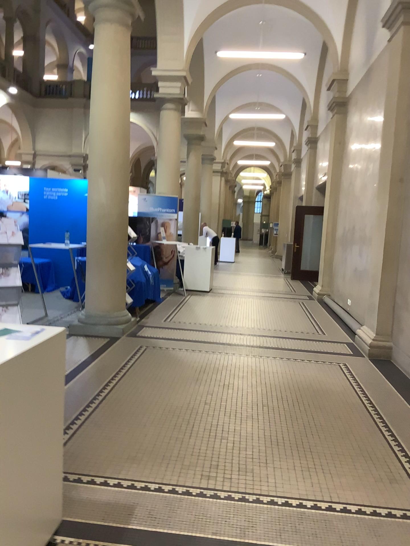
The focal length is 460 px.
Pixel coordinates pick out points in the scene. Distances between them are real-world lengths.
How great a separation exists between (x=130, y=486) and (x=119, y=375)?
185 cm

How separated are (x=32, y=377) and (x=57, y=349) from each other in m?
0.21

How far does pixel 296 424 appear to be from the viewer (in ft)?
11.5

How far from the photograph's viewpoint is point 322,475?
2.81 metres

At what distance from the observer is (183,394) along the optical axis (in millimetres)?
4008

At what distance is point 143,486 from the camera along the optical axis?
2.58m

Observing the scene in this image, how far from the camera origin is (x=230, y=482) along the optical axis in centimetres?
269

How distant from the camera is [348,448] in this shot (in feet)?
10.4

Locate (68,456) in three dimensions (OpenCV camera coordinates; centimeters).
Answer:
(-84, 117, 282)

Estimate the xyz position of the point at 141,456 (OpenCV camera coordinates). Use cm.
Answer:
(-40, 121, 291)

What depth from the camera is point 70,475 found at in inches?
103

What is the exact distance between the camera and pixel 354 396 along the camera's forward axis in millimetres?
4094

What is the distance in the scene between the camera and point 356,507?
250 cm

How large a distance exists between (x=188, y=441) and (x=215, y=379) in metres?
1.29

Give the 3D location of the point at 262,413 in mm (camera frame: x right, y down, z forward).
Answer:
(471, 1184, 3674)
